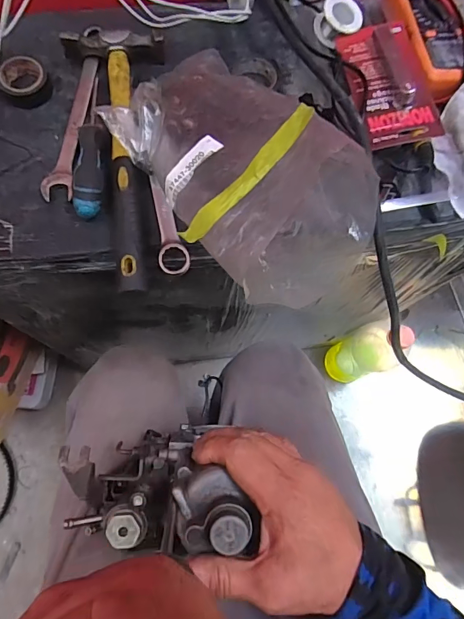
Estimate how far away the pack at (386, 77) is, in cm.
38.7
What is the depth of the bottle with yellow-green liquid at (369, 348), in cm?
82.4
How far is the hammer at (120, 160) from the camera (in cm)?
38.1
